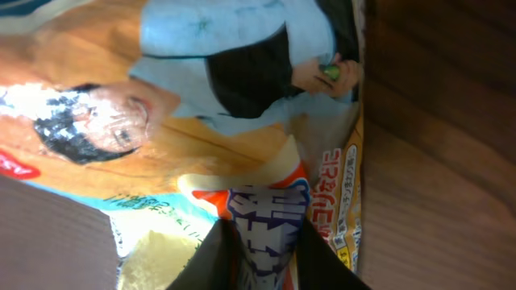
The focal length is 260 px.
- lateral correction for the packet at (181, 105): 16 mm to the left
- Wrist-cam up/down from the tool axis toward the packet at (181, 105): up
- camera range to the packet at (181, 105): 59 mm
